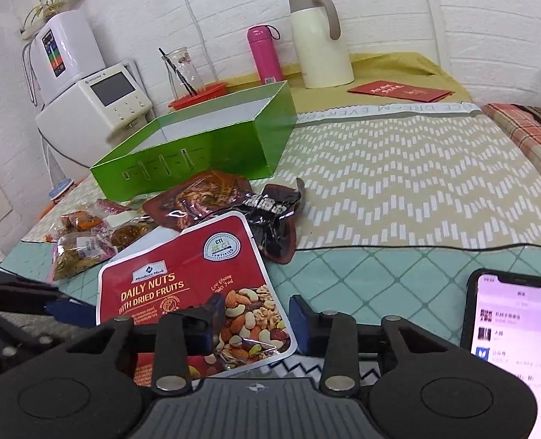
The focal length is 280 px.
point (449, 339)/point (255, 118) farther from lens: Point (255, 118)
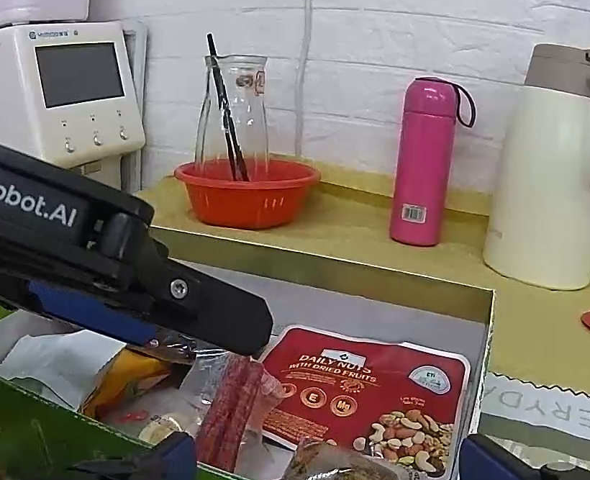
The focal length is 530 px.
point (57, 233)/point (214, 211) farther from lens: Point (214, 211)
